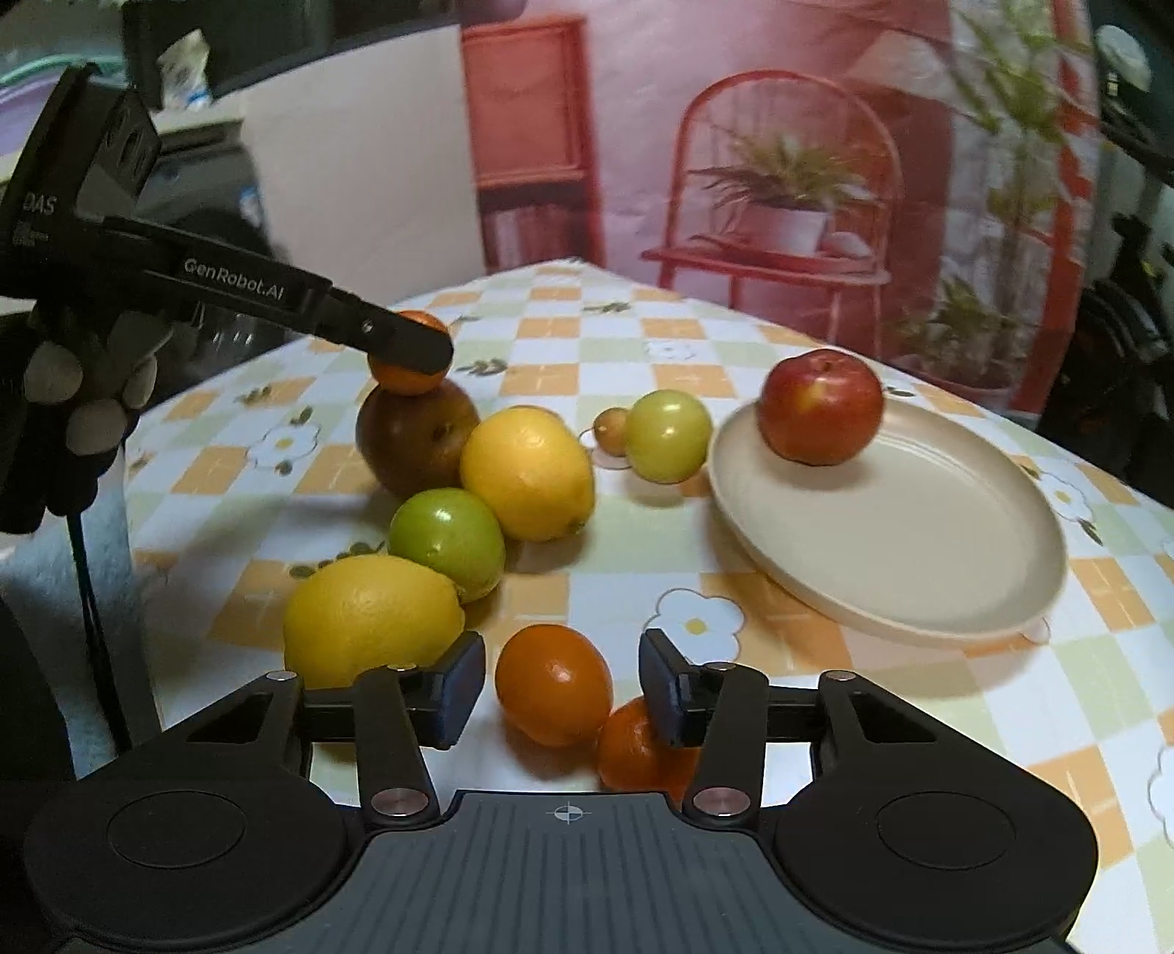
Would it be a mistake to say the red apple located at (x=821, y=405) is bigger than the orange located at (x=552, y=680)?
No.
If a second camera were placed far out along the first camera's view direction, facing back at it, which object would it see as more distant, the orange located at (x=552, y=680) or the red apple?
The orange.
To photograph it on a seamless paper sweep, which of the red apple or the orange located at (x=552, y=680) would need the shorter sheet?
The orange.
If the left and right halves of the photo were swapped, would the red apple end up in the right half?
No.
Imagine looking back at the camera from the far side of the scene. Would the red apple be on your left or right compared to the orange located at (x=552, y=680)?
Left.
